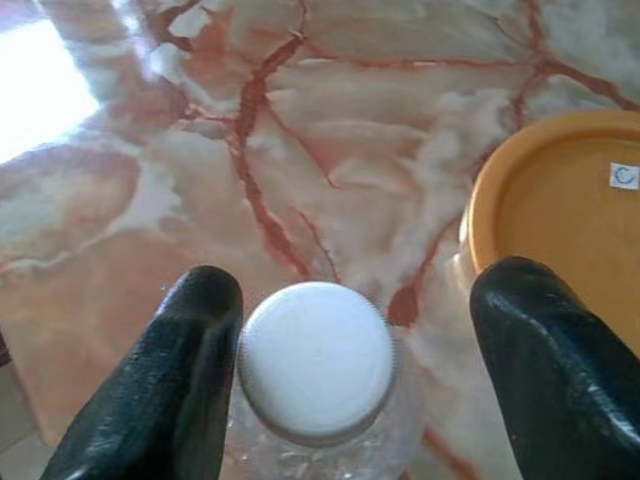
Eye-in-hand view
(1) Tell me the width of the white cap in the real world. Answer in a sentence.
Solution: My estimate is 1.2 inches.
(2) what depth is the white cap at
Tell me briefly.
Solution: Maybe 3.7 inches.
